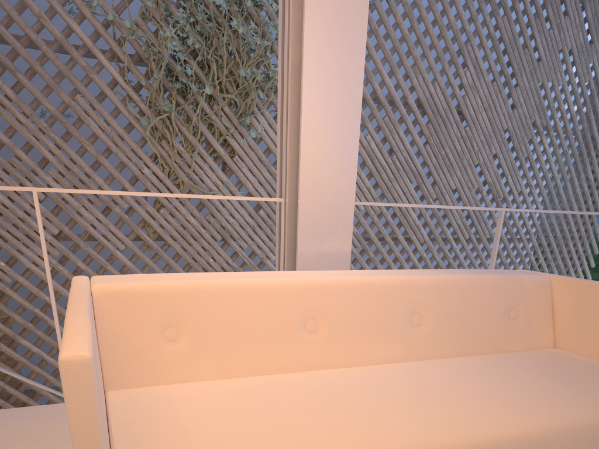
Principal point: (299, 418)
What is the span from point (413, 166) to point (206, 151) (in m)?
1.34

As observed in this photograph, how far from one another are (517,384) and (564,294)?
0.39 meters

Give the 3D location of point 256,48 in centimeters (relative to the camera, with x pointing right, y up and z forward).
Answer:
(-21, 177, 231)

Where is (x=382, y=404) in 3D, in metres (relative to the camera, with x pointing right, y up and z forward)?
(0.12, 0.02, 0.67)

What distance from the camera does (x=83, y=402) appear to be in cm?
40

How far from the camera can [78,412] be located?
40 cm

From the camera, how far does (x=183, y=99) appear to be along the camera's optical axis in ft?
7.59

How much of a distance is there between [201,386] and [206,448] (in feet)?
0.69

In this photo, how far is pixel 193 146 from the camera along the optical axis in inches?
94.9

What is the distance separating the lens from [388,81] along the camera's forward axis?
109 inches

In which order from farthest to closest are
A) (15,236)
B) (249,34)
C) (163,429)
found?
(249,34) > (15,236) > (163,429)

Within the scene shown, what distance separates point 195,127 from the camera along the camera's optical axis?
7.90 feet

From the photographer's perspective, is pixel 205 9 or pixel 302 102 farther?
pixel 205 9

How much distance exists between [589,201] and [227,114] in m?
3.14

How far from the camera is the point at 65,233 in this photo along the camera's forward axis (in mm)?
2283

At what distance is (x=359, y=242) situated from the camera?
3077mm

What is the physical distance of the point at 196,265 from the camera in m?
2.62

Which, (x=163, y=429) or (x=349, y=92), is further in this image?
(x=349, y=92)

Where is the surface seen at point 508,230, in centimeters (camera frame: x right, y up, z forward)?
(158, 142, 365)

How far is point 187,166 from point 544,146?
2.68 m

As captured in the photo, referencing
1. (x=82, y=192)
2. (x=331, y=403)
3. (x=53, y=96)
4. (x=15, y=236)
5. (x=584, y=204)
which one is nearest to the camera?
(x=331, y=403)

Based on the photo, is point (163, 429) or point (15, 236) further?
point (15, 236)

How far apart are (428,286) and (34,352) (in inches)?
84.9
